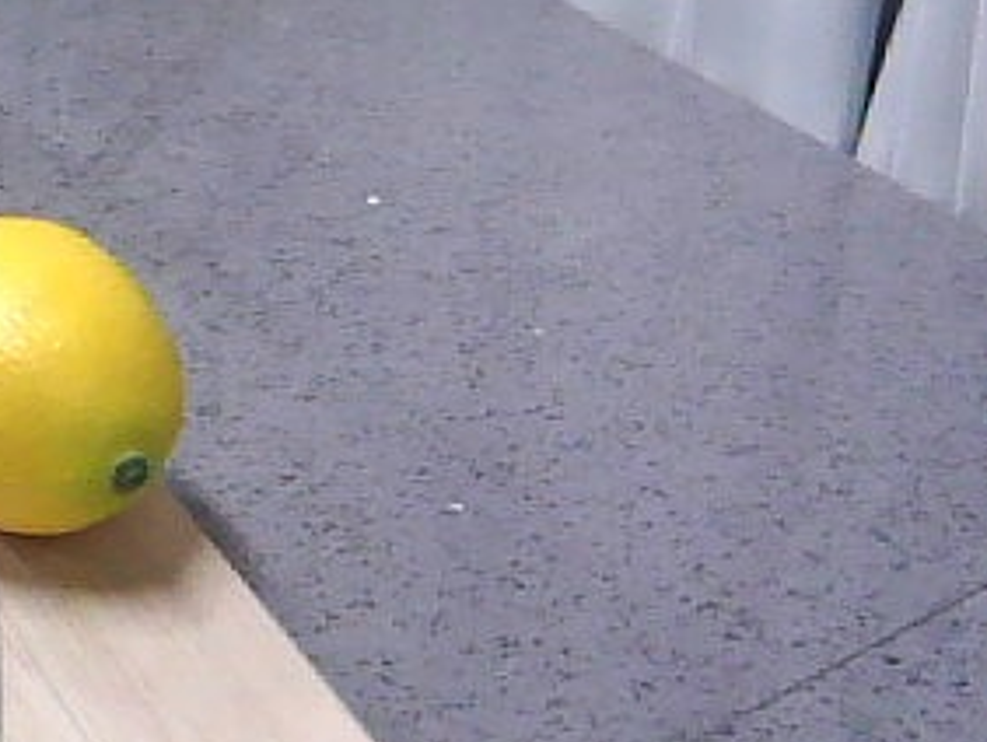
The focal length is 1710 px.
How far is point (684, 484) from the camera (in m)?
0.468
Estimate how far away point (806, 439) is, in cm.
49.5
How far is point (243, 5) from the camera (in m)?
0.738
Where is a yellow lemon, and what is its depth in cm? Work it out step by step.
Position in the image: (12, 355)
Endpoints: (14, 218), (14, 530)
Size in the image = 530 − 218 = 312 px
Actual size ≈ 6.9 cm
Distance from the camera = focal length × actual size ÷ size in the image = 1710 × 6.9 ÷ 312 = 37.8 cm
